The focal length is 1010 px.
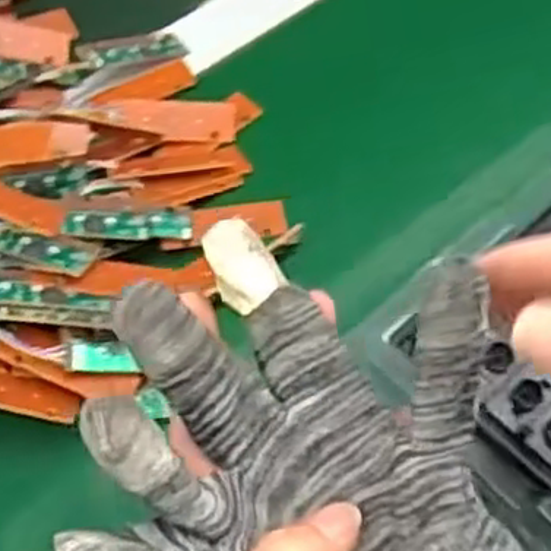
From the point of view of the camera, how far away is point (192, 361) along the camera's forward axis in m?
0.291

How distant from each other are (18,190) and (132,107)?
84 mm

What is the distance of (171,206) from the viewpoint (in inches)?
18.85

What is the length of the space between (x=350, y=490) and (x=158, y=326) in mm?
79

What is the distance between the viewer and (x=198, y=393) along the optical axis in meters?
0.294

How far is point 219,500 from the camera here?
28.3 cm

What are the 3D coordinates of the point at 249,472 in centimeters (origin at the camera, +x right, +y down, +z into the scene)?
(-0.8, 5.8, 30.2)

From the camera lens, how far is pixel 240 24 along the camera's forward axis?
553 mm

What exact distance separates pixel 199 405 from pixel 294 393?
0.096ft

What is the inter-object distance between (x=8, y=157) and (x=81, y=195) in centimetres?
3.8

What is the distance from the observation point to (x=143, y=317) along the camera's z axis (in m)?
0.282

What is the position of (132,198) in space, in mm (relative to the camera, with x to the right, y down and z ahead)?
(-68, -37, 479)

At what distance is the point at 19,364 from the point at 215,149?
0.149m

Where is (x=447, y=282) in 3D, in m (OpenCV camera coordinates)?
(0.049, 0.002, 0.288)

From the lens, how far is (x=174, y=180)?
0.486 m

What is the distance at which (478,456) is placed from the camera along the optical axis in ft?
1.328

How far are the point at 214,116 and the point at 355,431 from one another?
0.804 feet

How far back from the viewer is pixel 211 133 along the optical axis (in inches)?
19.94
